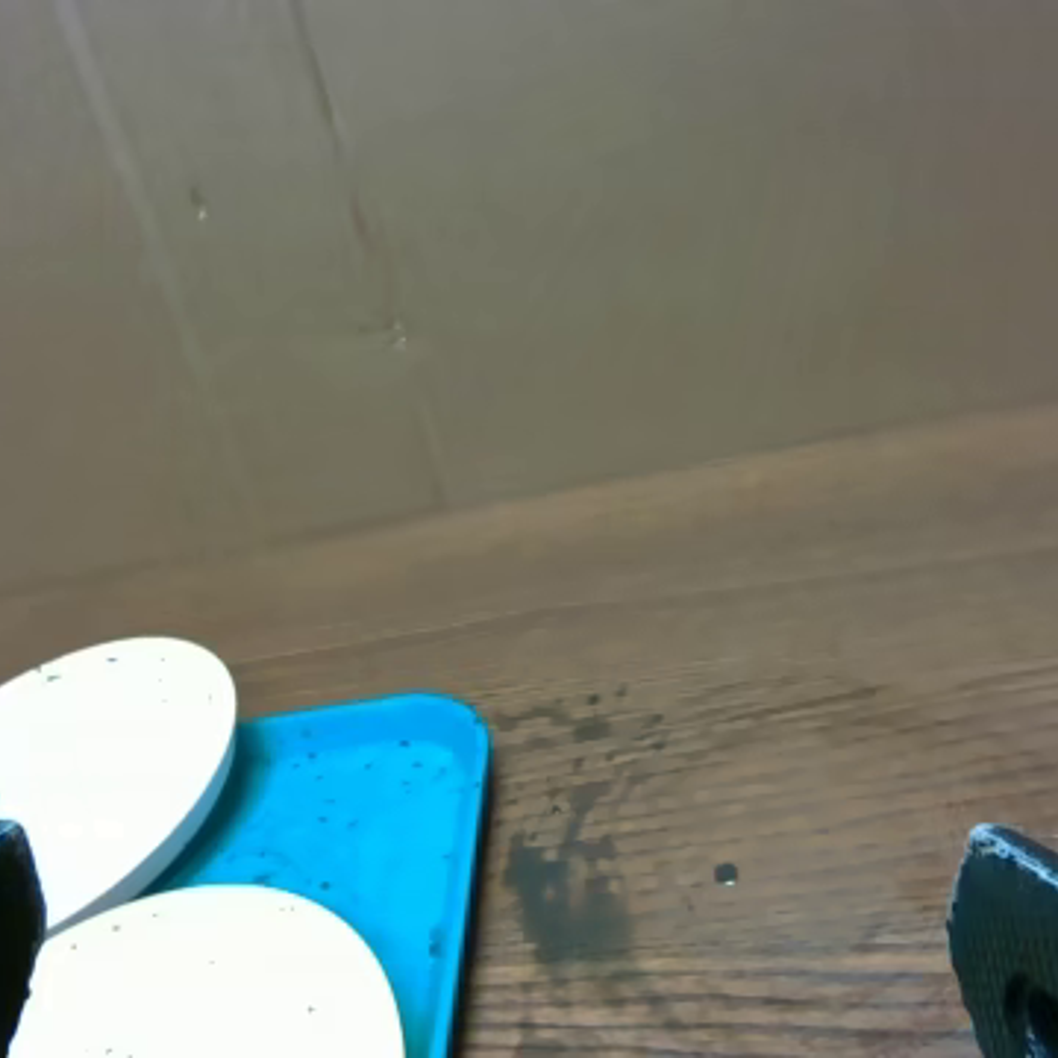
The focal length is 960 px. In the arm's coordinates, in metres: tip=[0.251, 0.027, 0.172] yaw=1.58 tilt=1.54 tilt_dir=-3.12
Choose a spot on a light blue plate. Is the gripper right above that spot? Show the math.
Light blue plate: at (354, 803)
Where the gripper would land: below the image
Gap right in the image ≈ -0.109 m
Gap up in the image ≈ 0.232 m
Image right, in the arm's axes = (cos(yaw), sin(yaw)) = (cos(1.58), sin(1.58)) = (-0.009, 1.000)
Image up, in the arm's axes = (-sin(yaw), cos(yaw)) = (-1.000, -0.009)
Move = gap right · image right + gap up · image up = -0.109 · (-0.009, 1.000) + 0.232 · (-1.000, -0.009) = (-0.231, -0.111) m
Target = tip + move = (0.251, 0.027) + (-0.231, -0.111) = (0.020, -0.084) m
Distance to move = √((-0.231)² + (-0.111)²) = 0.256 m
Lined up (within 0.02 m)? 0.256 ≥ 0.02, so no
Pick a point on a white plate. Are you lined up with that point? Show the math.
White plate: at (83, 753)
Where the gripper would land: below the image
Gap right in the image ≈ -0.253 m
Gap up in the image ≈ 0.293 m
Image right, in the arm's axes = (cos(yaw), sin(yaw)) = (cos(1.58), sin(1.58)) = (-0.009, 1.000)
Image up, in the arm's axes = (-sin(yaw), cos(yaw)) = (-1.000, -0.009)
Move = gap right · image right + gap up · image up = -0.253 · (-0.009, 1.000) + 0.293 · (-1.000, -0.009) = (-0.291, -0.256) m
Target = tip + move = (0.251, 0.027) + (-0.291, -0.256) = (-0.040, -0.229) m
Distance to move = √((-0.291)² + (-0.256)²) = 0.388 m
Lined up (within 0.02 m)? 0.388 ≥ 0.02, so no
